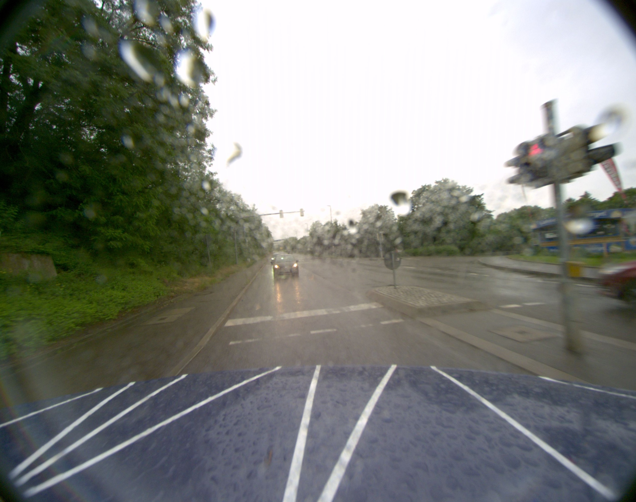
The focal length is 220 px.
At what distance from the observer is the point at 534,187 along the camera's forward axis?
293cm

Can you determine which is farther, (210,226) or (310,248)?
(310,248)

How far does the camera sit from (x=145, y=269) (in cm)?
934

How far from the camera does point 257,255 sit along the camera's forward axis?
52712mm

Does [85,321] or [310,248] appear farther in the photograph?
[310,248]

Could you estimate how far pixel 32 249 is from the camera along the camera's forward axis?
669cm

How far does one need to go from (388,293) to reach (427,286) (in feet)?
9.54

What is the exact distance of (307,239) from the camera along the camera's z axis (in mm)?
78787

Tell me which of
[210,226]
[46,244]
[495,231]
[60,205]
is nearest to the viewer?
[46,244]

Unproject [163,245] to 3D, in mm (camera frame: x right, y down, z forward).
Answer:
(-7948, -402, 11404)

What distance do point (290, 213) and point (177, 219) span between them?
550 inches

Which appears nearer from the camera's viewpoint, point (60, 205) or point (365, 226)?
point (60, 205)

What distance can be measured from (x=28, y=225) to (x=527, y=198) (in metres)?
14.1

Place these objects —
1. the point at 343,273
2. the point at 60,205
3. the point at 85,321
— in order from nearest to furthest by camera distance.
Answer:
the point at 85,321, the point at 60,205, the point at 343,273

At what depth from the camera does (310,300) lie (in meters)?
7.66

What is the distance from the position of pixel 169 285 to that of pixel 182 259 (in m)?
4.28

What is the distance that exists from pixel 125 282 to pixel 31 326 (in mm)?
4171

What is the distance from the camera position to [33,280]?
5.76 meters

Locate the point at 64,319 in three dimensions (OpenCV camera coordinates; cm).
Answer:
(-517, 134, 454)

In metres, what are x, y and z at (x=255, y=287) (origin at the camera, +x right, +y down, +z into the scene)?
(-3.25, 1.72, 11.46)

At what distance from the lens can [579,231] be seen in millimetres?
14974

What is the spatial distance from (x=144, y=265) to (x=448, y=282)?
1344cm

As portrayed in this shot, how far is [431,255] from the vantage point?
3438 cm
